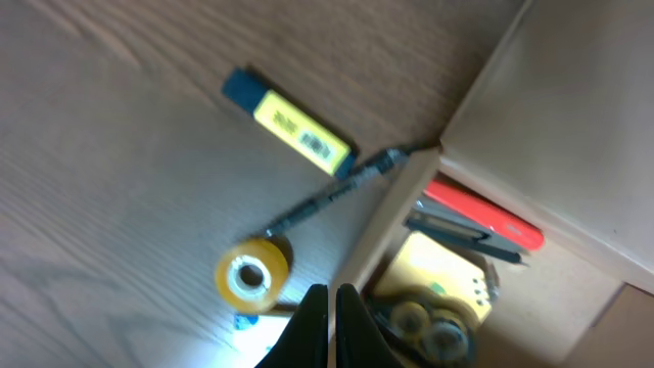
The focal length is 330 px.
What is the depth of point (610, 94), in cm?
15.0
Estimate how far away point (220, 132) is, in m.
0.271
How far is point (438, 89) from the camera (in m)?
0.250
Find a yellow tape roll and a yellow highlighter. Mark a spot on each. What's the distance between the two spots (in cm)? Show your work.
Yellow tape roll: at (252, 266), depth: about 27.0 cm
Yellow highlighter: at (300, 132), depth: about 24.9 cm
Gap in the image plane: about 11.3 cm
Depth gap = 27.0 - 24.9 = 2.1 cm
Total distance = sqrt(gap in the image plane^2 + depth gap^2) = sqrt(11.3^2 + 2.1^2) = 11.5 cm
